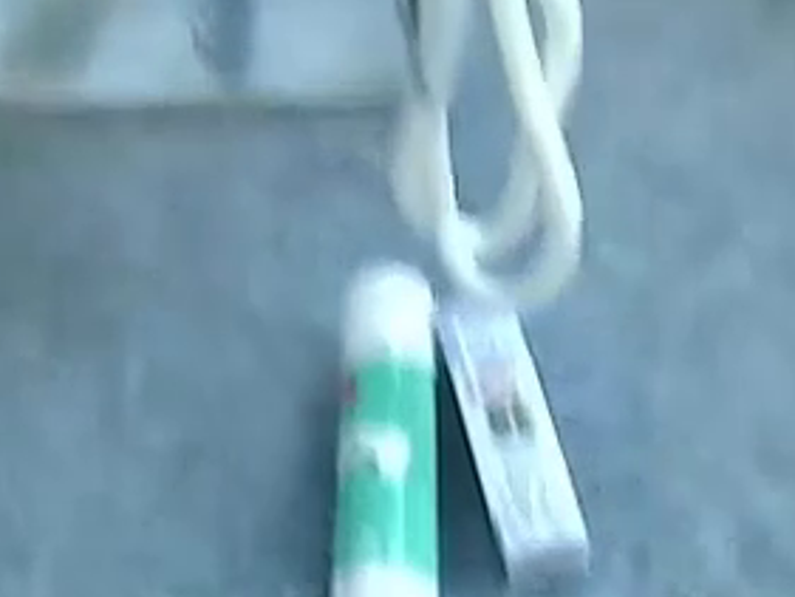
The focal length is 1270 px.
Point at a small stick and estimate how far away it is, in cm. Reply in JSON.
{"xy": [510, 448], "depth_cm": 23.9}
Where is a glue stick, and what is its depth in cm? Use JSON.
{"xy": [389, 462], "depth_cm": 23.6}
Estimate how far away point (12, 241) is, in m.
0.300
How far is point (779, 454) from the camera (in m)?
0.246
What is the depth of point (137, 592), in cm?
24.7
